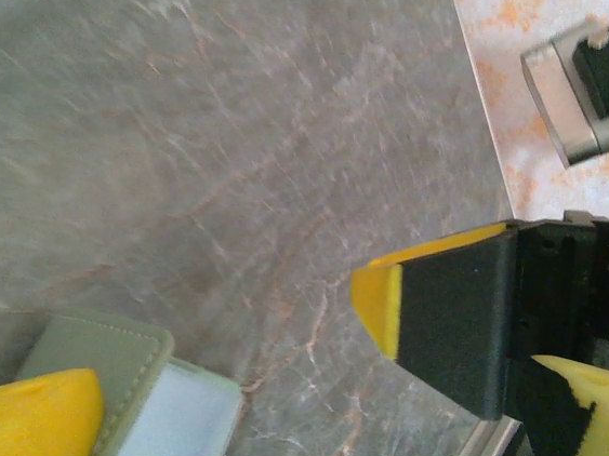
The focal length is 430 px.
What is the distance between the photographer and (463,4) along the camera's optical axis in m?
0.547

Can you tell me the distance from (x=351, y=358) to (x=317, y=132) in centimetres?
14.1

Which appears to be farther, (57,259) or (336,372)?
(336,372)

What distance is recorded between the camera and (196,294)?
0.194 m

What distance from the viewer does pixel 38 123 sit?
159 millimetres

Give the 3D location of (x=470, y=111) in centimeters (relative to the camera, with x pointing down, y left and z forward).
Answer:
(-12.0, -17.0, 43.5)

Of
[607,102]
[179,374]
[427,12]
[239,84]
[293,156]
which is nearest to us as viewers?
[607,102]

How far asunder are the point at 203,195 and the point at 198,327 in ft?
0.204

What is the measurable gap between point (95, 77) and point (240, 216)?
89 mm

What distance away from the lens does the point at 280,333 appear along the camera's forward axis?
0.224 metres

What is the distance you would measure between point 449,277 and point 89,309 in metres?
0.132

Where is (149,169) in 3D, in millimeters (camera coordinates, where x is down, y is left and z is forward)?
(-26, 68, 187)

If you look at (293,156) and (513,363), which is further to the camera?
(293,156)

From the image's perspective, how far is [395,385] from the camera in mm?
285

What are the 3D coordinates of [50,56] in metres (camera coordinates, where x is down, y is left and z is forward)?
(-0.068, 0.100, 0.165)

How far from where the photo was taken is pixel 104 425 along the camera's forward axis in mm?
96

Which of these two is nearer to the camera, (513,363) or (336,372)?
(513,363)

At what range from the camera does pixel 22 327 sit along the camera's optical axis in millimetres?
146

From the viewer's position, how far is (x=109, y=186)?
17.4 centimetres

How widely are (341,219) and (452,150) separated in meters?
0.180

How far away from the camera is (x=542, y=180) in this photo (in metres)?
0.543

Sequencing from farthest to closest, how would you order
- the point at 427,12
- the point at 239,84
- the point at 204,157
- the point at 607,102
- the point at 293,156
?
the point at 427,12
the point at 293,156
the point at 239,84
the point at 204,157
the point at 607,102
